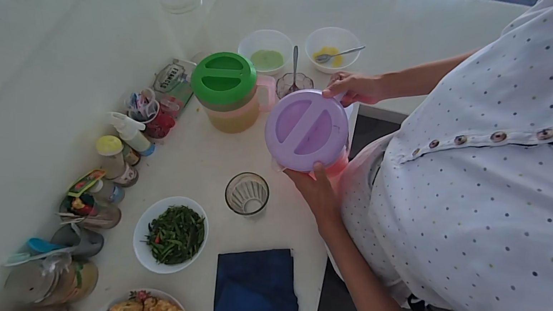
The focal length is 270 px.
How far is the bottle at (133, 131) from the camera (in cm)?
59.6
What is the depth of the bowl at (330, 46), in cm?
75.3
